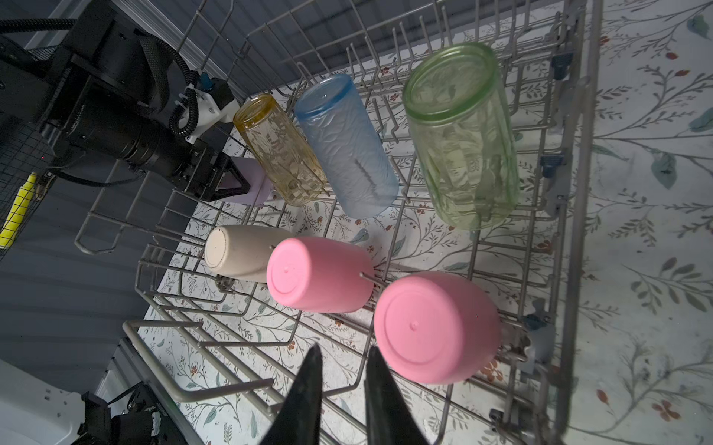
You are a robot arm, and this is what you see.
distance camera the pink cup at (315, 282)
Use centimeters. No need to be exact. 21 centimeters.
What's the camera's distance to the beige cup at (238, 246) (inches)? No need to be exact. Maybe 12 inches.
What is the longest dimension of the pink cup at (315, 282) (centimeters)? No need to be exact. It measures roughly 9 centimeters.
